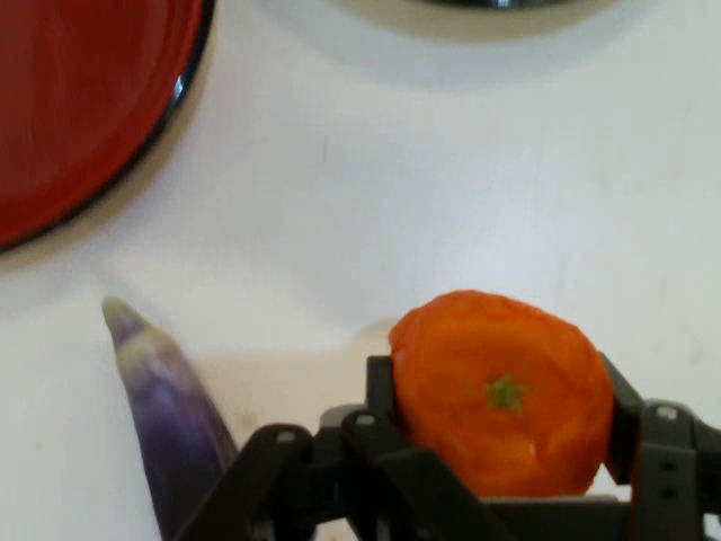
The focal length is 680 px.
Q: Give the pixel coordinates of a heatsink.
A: I don't see the heatsink anywhere in the frame.
Q: What's the camera depth reading for the point at (310, 241)?
A: In this image, the depth of the point at (310, 241) is roughly 29.3 centimeters.
Q: Find the depth of the orange.
A: The camera sees the orange at a depth of 15.1 centimeters.
Q: Locate an eggplant and estimate the distance from the camera (cm).
A: (169, 418), 25.6 centimeters
Q: Is the point at (114, 475) nearer than 10 centimeters to the camera or not?
A: no
